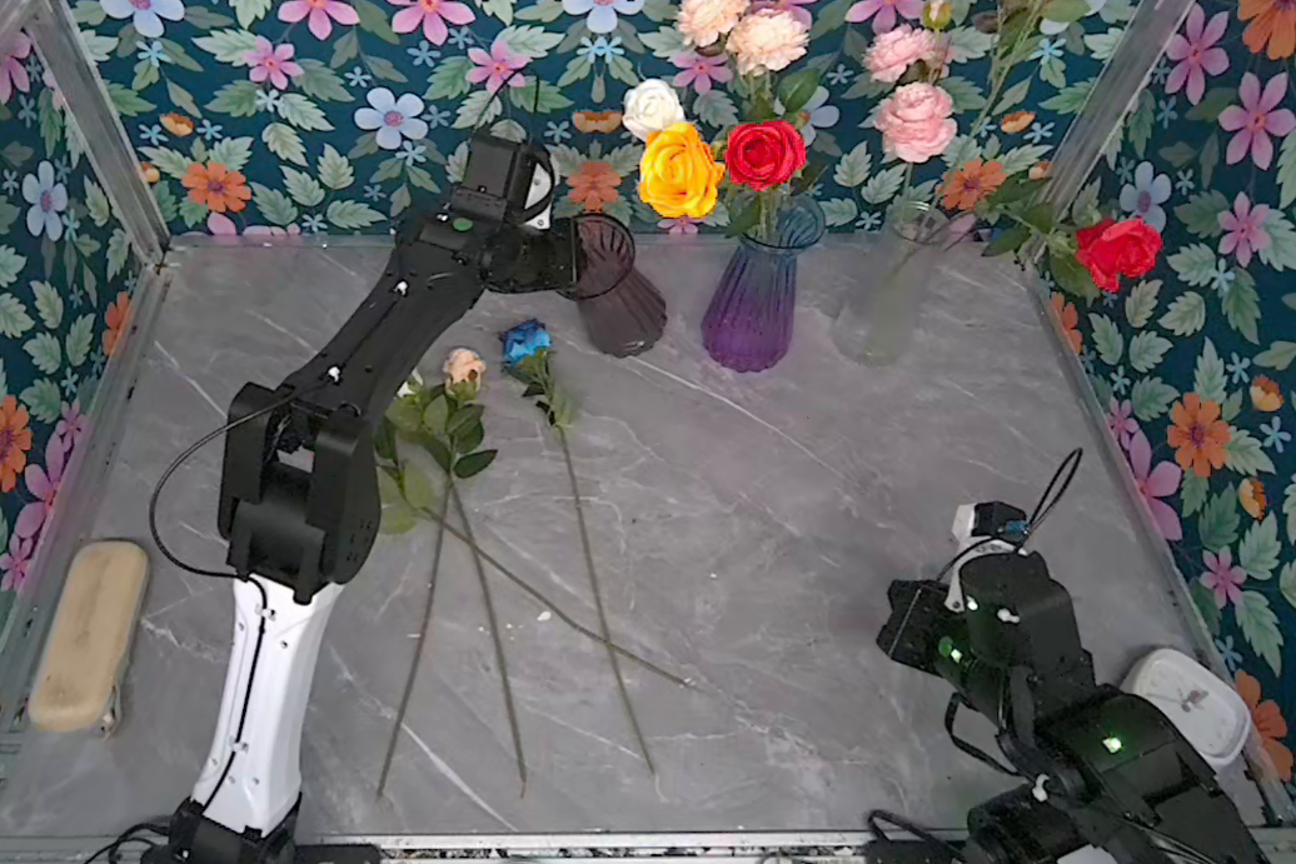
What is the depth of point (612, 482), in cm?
99.8
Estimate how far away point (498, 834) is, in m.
0.781
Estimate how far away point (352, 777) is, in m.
0.818
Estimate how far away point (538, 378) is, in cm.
105.7
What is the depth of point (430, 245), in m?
0.716
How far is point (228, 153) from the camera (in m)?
1.148
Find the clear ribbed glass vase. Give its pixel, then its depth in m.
(898, 293), 1.027 m
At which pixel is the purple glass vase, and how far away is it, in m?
(751, 315), 1.020 m
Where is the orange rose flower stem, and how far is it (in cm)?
(679, 174), 70.0 cm
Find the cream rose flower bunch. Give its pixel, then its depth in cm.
(723, 13), 88.0 cm
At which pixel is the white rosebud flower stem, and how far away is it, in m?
(649, 104), 0.745 m
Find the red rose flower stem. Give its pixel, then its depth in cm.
(1093, 259), 71.6 cm
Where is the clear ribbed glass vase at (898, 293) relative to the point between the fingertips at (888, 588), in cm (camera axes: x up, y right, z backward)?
27.3, 8.7, -20.3
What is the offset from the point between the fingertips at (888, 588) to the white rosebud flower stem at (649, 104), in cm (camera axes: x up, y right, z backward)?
41.6, -22.4, 7.9
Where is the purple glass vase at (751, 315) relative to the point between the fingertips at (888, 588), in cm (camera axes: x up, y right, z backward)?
24.7, -8.0, -19.6
